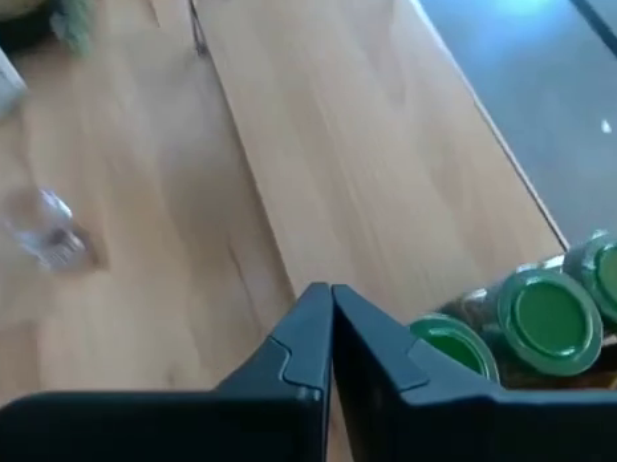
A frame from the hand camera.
- open gripper how much for the green lid at column 549, row 319? [millimetres] Return JSON.
- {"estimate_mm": 42}
- distance camera the green lid at column 549, row 319
[millimetres] Return JSON.
- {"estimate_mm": 171}
